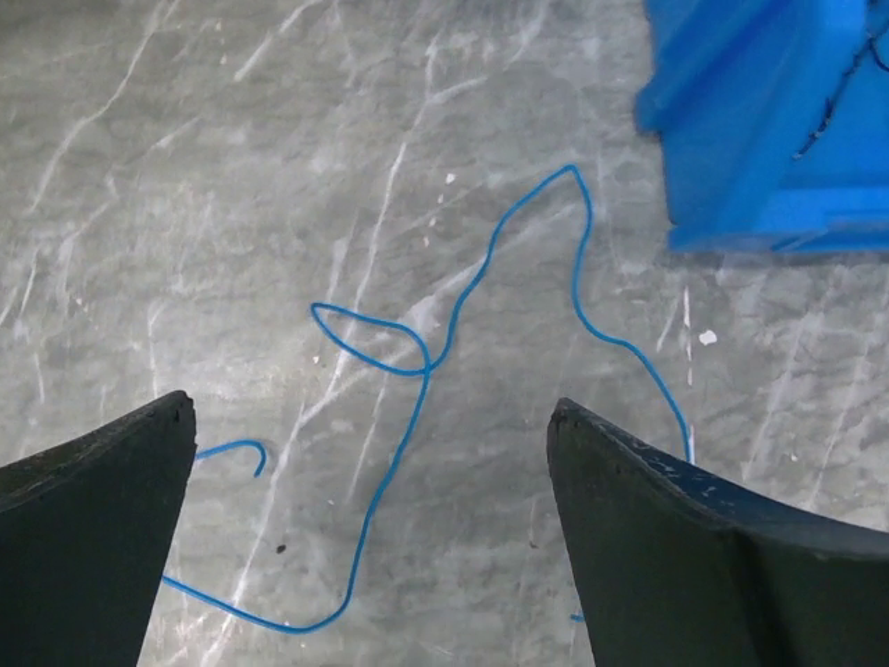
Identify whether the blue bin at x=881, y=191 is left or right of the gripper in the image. My answer: right.
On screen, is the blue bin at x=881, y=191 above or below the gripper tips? In the image, the blue bin at x=881, y=191 is above the gripper tips.
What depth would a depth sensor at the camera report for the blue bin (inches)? Roughly 8.0 in.
